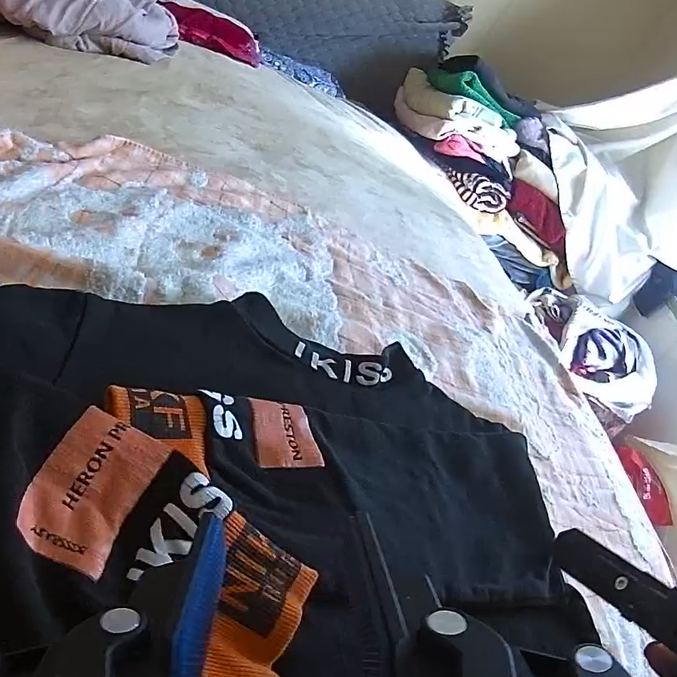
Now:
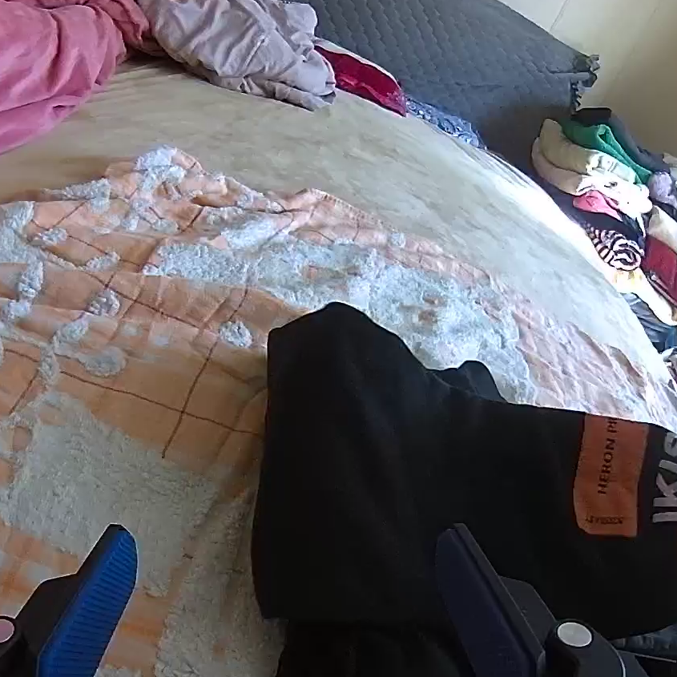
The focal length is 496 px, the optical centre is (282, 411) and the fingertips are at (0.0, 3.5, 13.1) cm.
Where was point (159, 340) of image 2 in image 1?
out of view
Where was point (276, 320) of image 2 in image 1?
[21, 267]
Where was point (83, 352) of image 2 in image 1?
out of view
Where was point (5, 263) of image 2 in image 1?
out of view
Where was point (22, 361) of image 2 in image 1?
out of view
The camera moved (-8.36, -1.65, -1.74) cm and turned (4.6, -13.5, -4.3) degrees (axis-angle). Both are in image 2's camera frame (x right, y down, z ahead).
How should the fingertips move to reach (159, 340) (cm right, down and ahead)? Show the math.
In image 1: out of view, so can't triangulate
Depth ≈ 27.8 cm
Right of the camera ≈ -7.1 cm
Down from the camera ≈ -4.1 cm
From the fingertips = (right, down, depth) − fingertips = (-7.1, -4.1, 27.8) − (0.0, 3.5, 13.1) = (-7.1, -7.6, 14.7) cm
Between the fingers? no
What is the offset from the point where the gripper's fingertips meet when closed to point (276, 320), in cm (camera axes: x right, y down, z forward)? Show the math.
In image 1: (21, 267)
Lens distortion: too large to triangulate
Depth ≈ 31.9 cm
Right of the camera = (x − centre x) × depth ÷ focal length = (276 − 282) × 31.9 ÷ 496 = -0.4 cm
Down from the camera = (y − centre y) × depth ÷ focal length = (320 − 411) × 31.9 ÷ 496 = -5.9 cm
From the fingertips = (right, down, depth) − fingertips = (-0.4, -5.9, 31.9) − (0.0, 3.5, 13.1) = (-0.4, -9.4, 18.8) cm
Between the fingers? no
